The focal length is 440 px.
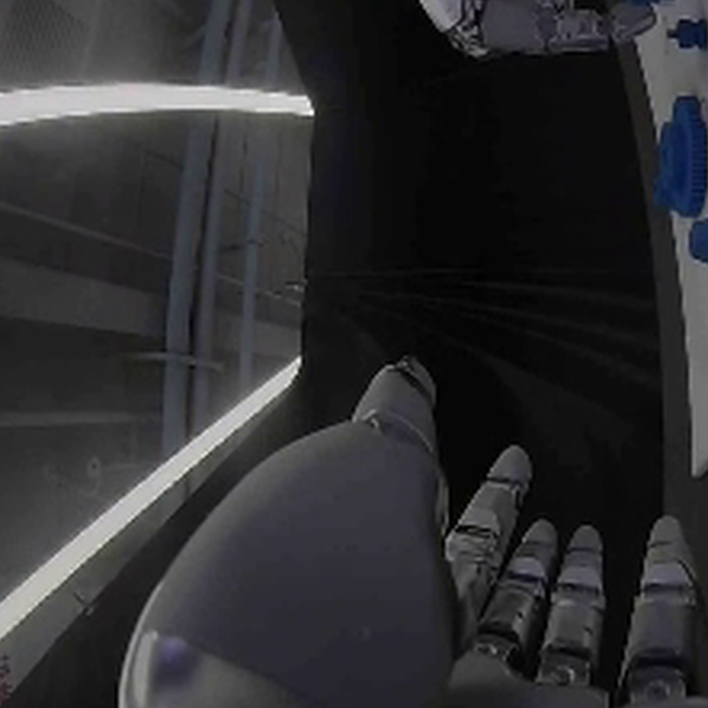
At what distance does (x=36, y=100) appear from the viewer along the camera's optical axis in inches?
51.98

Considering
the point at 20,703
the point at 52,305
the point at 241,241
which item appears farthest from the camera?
the point at 241,241

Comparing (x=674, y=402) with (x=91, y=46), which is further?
(x=91, y=46)

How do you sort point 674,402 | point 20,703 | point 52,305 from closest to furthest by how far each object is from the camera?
point 674,402 < point 20,703 < point 52,305

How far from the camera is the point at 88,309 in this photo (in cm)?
187.8

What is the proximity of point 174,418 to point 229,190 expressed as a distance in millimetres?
1044

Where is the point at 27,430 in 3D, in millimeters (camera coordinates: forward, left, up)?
(1747, 1548, -267)

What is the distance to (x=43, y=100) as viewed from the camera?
4.402 feet

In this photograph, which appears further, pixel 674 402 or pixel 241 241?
pixel 241 241

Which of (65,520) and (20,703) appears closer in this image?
(20,703)

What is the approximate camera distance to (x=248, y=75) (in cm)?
246.2

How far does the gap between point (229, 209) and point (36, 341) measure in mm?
1159

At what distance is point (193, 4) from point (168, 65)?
41.9cm

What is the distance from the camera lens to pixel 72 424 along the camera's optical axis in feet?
6.250

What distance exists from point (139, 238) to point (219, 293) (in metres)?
0.505

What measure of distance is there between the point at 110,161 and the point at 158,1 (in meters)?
0.886

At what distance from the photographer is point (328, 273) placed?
1469 millimetres

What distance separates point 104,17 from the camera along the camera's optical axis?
1.924 m

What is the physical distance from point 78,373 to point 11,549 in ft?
2.547

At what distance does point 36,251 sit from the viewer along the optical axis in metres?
1.771

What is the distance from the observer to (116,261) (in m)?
2.108

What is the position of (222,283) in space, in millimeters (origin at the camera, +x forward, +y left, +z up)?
(2342, 716, 310)

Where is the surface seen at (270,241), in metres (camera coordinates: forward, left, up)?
(2.558, 0.493, 0.531)
